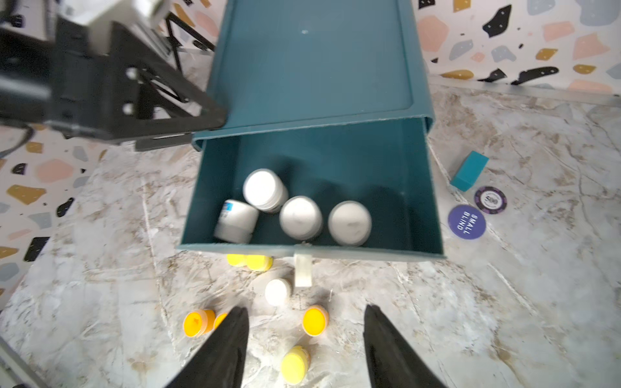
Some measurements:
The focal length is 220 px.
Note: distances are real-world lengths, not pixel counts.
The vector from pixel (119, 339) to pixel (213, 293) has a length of 182 millimeters.
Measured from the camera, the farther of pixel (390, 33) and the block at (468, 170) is the block at (468, 170).
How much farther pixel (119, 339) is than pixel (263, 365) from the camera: 58 millimeters.
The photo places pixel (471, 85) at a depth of 400 millimeters.
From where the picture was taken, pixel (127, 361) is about 358 millimeters away.
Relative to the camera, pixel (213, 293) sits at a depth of 366 millimeters.
